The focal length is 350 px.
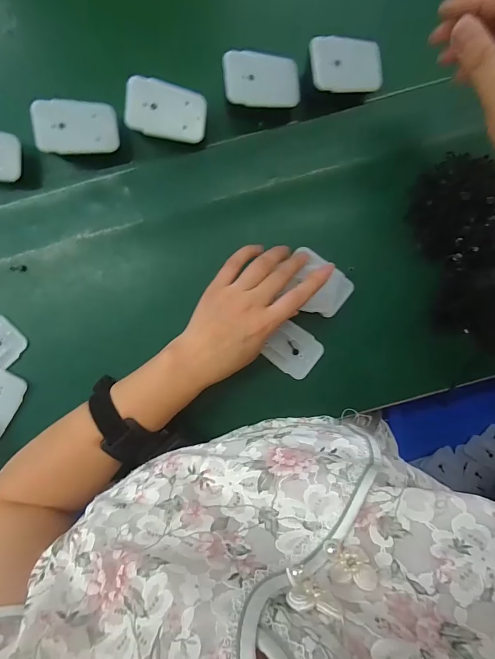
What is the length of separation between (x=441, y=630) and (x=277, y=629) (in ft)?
0.245

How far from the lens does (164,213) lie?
34.8 cm

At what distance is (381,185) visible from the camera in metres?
0.354

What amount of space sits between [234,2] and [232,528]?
0.816 m

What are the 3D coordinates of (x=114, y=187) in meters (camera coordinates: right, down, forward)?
(-0.130, -0.139, 0.347)

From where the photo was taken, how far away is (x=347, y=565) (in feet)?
0.577

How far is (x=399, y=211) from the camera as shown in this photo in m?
0.356

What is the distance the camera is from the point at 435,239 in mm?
349

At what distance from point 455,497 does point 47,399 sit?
1.187ft

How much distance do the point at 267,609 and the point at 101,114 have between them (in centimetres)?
39.3

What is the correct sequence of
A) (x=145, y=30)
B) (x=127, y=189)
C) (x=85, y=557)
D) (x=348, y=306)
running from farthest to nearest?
(x=145, y=30) → (x=348, y=306) → (x=127, y=189) → (x=85, y=557)

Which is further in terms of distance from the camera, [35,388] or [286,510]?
[35,388]

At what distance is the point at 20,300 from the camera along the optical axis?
355 millimetres

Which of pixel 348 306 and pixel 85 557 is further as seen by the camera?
pixel 348 306

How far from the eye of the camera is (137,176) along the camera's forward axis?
1.125 feet

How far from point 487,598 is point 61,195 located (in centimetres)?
42.7

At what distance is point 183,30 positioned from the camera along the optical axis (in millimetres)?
643

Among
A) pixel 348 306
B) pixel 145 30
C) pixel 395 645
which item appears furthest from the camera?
pixel 145 30

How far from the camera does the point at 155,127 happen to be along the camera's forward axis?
0.318 meters

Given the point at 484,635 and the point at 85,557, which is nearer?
the point at 484,635

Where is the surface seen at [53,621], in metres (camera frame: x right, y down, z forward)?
(-0.091, 0.138, 0.167)

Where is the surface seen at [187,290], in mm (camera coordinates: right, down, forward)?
(-63, -41, 375)
